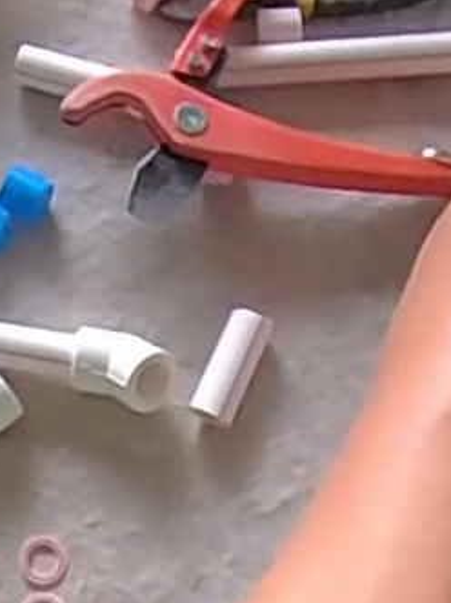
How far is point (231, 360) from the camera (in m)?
0.546
